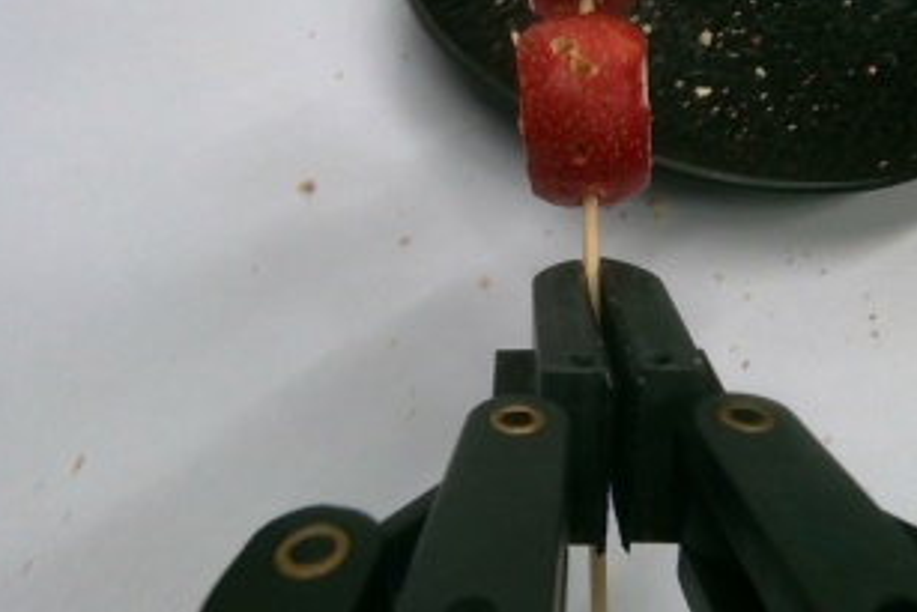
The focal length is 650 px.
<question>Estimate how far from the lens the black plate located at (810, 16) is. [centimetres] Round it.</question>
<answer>That's 24 centimetres.</answer>
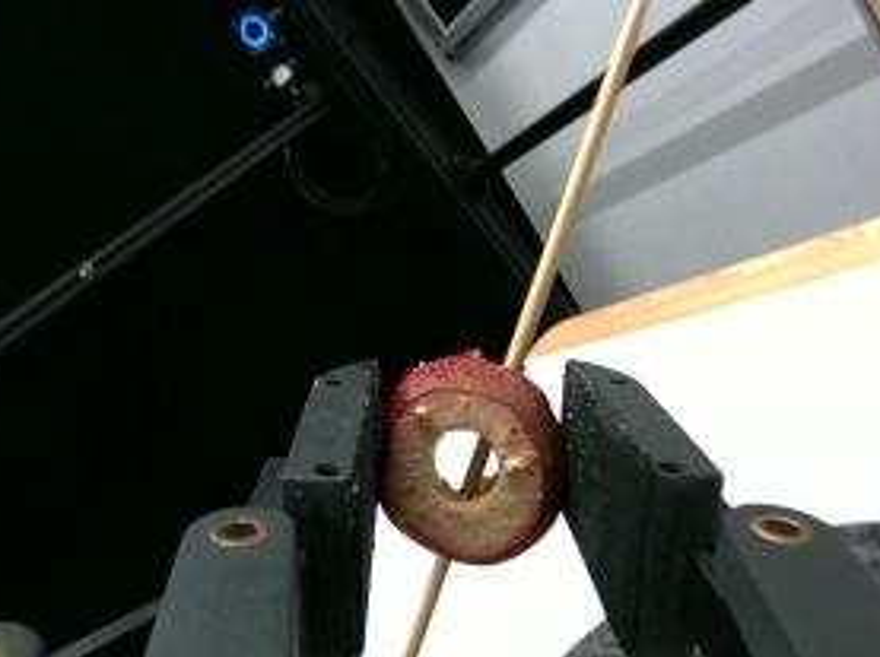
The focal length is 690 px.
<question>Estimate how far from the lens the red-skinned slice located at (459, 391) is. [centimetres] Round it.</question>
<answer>That's 10 centimetres.</answer>
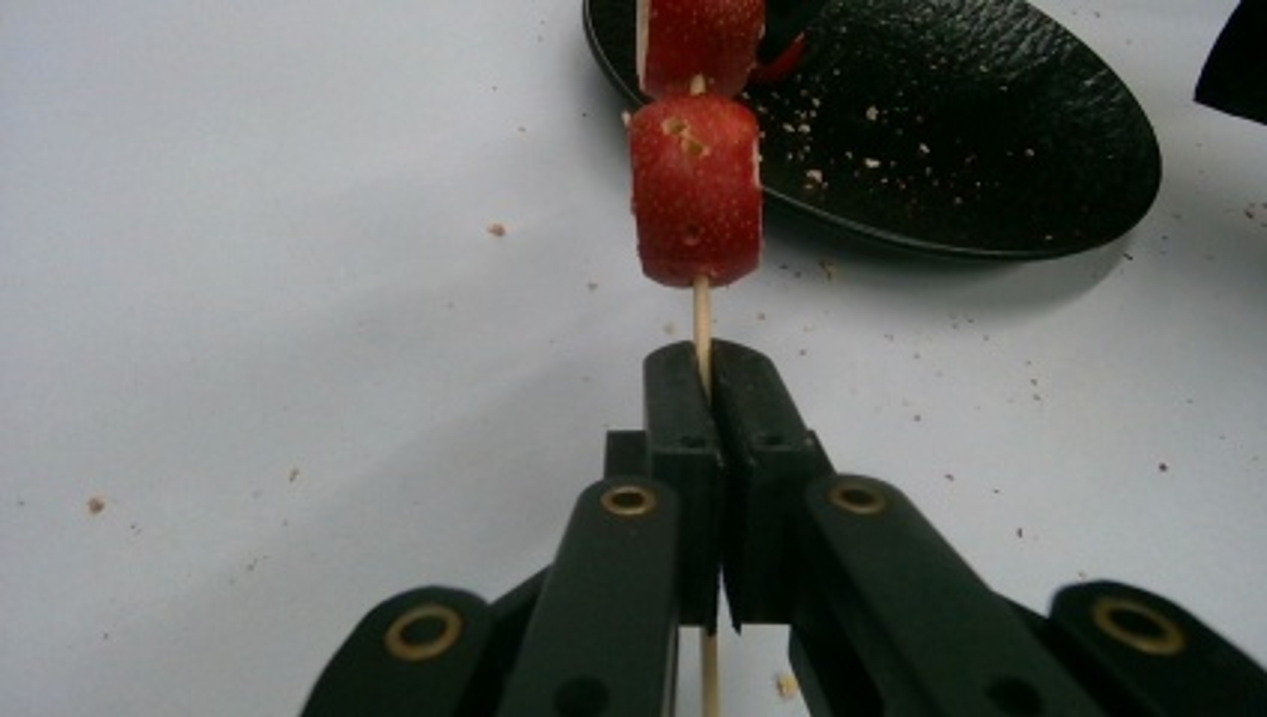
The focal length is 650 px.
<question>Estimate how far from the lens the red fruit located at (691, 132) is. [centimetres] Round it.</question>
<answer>That's 9 centimetres.</answer>
